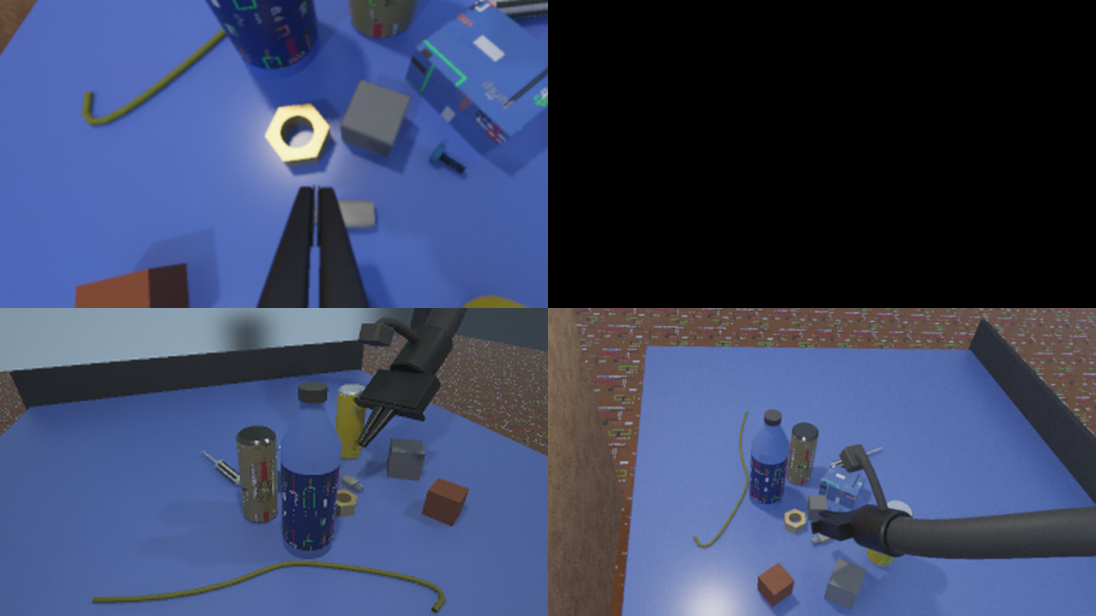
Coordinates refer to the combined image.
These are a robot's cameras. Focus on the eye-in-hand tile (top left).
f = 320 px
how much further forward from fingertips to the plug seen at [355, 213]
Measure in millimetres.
Roughly 42 millimetres ahead of the tips.

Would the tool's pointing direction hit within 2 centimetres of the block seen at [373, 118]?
Nope.

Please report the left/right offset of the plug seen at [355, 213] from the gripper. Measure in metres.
Looks like 0.024 metres right.

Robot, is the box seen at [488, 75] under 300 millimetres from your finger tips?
Yep.

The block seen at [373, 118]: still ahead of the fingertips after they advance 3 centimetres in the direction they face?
Yep.

